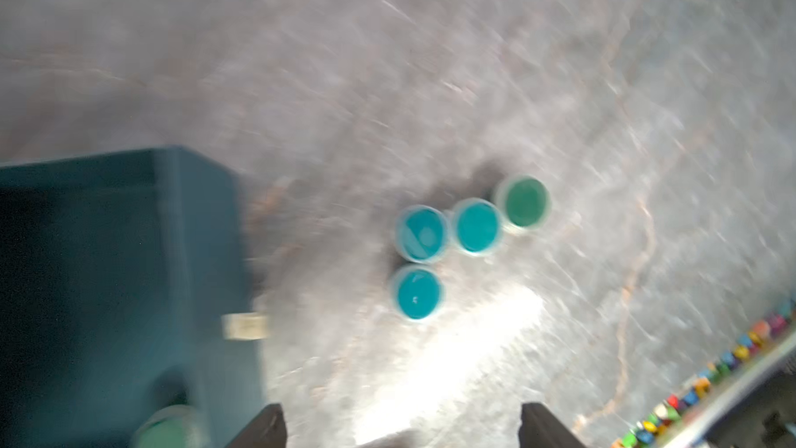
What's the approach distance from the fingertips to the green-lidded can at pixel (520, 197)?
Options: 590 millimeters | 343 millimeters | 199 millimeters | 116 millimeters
116 millimeters
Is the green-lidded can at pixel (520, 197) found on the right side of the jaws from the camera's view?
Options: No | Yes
Yes
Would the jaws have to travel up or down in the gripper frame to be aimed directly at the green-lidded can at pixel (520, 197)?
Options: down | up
up
